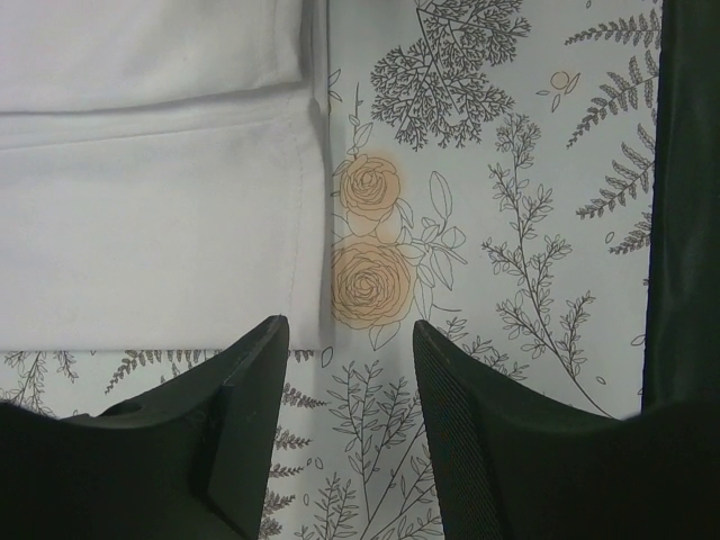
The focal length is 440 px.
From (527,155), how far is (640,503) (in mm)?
168

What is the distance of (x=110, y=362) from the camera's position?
20.1cm

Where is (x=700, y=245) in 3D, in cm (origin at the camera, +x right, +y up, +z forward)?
(13.9, 1.1, 17.3)

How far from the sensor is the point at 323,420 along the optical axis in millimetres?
189

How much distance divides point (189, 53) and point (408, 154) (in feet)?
0.364

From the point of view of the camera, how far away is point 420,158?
187 mm

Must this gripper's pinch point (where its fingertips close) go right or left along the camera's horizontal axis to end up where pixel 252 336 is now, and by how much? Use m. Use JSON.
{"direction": "left", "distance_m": 0.026}

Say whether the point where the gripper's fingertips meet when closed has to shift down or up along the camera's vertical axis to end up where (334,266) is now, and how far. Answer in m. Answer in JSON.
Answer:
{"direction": "up", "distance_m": 0.021}

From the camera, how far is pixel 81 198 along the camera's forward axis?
0.205 meters

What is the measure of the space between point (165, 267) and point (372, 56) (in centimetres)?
13.1

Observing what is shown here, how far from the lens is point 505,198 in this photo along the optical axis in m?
0.183

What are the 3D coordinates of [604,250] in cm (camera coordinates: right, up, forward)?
(10.3, 1.0, 17.8)

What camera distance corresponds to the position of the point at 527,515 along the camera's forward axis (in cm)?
5.7

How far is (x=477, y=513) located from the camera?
72 millimetres

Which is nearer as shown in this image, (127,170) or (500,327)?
(500,327)

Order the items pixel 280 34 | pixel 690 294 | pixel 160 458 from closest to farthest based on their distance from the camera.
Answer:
pixel 160 458 → pixel 690 294 → pixel 280 34

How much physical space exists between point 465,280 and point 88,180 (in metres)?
0.178

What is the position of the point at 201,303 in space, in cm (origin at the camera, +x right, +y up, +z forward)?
(-6.7, -1.3, 19.7)

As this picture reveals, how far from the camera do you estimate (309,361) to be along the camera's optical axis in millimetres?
191

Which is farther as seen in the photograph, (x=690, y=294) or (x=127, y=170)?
(x=127, y=170)

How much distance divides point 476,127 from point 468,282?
0.214 feet

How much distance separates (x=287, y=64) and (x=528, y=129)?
108 millimetres

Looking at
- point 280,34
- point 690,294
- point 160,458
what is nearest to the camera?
point 160,458

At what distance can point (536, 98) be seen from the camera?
182mm

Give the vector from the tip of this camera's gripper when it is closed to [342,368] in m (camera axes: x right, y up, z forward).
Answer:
(-0.002, -0.022, 0.040)

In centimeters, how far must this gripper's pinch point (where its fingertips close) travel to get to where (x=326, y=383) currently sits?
5.0
